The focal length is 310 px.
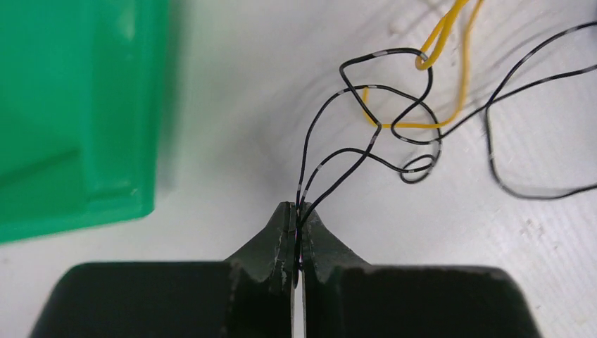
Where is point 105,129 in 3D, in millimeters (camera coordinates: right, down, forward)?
(-77, -17, 118)

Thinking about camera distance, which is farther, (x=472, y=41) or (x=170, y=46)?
(x=170, y=46)

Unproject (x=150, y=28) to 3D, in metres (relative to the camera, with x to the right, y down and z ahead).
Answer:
(-0.057, -0.054, 0.114)

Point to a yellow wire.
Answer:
[464, 79]

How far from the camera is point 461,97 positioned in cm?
12.8

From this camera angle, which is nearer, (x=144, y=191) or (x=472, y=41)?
(x=472, y=41)

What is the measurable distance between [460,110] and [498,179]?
1.45 inches

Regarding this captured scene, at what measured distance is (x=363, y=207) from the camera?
0.503ft

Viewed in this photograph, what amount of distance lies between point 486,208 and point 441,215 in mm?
20

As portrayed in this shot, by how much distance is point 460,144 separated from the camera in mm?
135

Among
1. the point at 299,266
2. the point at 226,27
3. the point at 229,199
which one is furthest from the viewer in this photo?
the point at 229,199

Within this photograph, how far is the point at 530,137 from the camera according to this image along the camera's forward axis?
129 mm

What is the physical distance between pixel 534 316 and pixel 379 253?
88 mm

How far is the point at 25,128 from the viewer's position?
165 mm

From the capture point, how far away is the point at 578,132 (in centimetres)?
12.5

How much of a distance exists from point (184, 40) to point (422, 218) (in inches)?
5.56

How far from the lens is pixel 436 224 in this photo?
0.150 metres

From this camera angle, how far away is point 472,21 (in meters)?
0.118
